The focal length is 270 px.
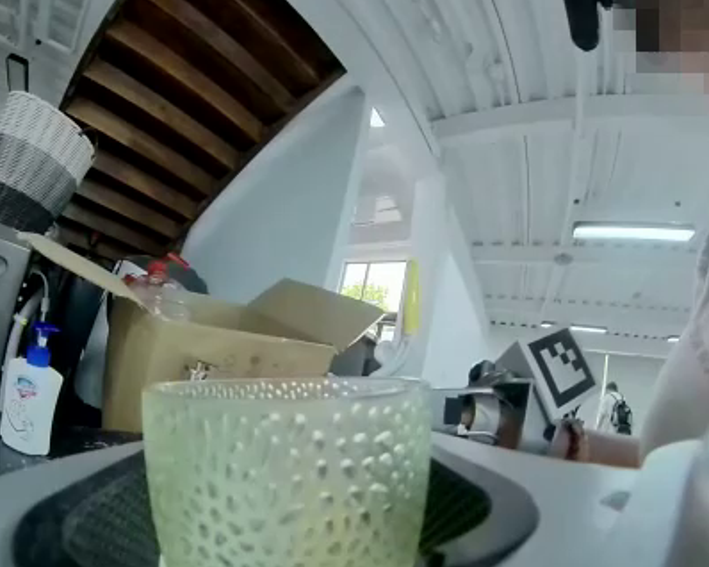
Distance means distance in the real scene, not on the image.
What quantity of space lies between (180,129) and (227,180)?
486 mm

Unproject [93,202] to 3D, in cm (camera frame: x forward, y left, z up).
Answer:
(134.6, 184.8, 66.5)

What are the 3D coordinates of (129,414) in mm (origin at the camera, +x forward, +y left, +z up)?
(362, 423, -257)

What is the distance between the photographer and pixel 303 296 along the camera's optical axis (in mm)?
1086

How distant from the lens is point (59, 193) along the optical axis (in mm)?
498

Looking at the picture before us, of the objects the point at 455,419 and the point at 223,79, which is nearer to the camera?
the point at 455,419

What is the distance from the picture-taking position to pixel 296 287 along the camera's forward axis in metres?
1.150

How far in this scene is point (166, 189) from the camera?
1.632m

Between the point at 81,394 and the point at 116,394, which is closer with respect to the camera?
the point at 116,394

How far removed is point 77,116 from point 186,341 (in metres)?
1.787

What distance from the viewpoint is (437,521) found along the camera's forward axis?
0.058 m

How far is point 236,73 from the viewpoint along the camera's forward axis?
1293 mm

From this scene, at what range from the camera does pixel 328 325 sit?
0.926m

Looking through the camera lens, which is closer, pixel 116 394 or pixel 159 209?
pixel 116 394

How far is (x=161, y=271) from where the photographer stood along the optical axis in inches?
27.99

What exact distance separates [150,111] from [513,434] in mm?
2004

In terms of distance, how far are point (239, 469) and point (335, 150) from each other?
1649mm
